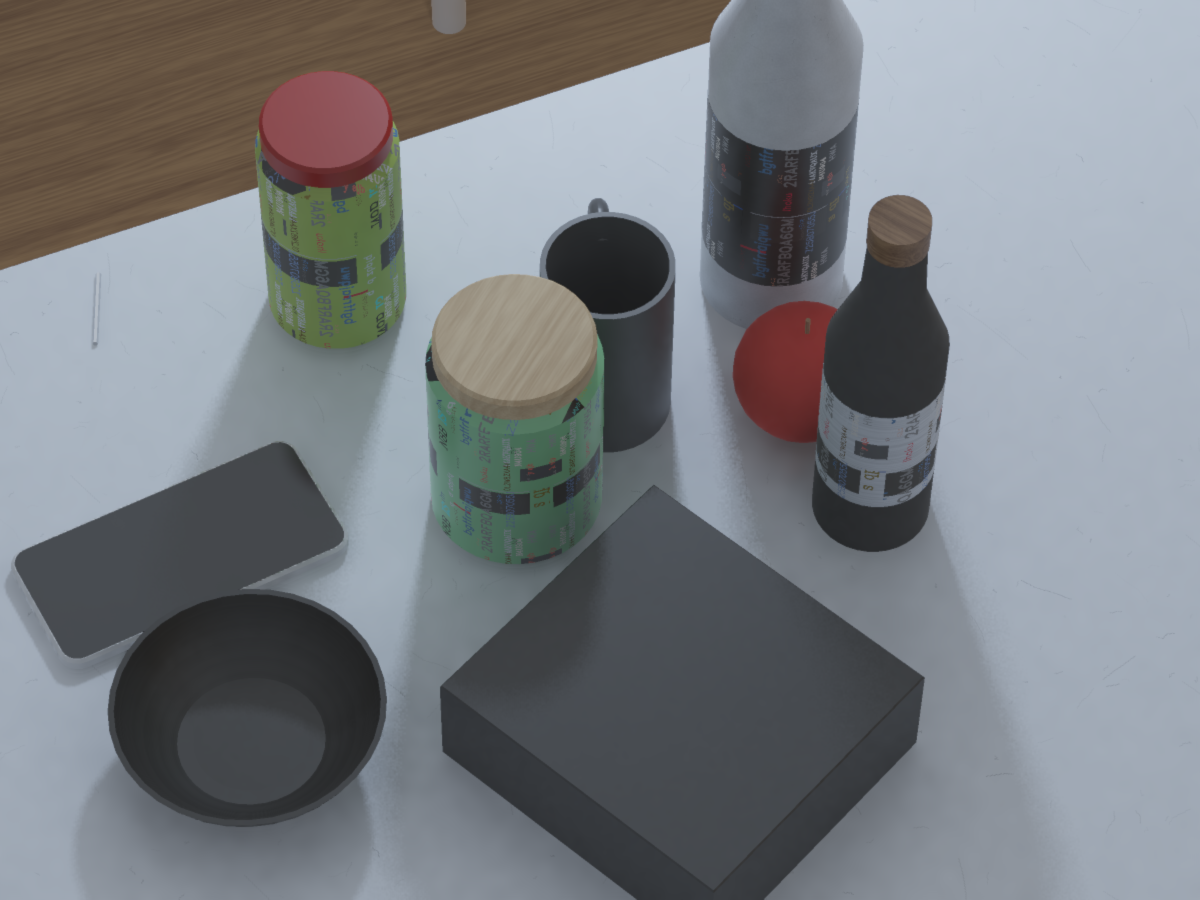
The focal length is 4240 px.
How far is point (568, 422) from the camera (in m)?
2.044
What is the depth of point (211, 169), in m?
3.403
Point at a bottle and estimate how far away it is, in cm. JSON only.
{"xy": [882, 389], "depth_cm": 202.9}
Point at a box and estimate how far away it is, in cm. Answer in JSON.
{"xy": [680, 711], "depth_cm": 201.3}
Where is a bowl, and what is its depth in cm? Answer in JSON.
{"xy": [247, 707], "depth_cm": 208.0}
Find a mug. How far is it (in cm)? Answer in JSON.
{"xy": [623, 313], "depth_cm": 208.6}
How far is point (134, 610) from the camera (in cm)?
210.7
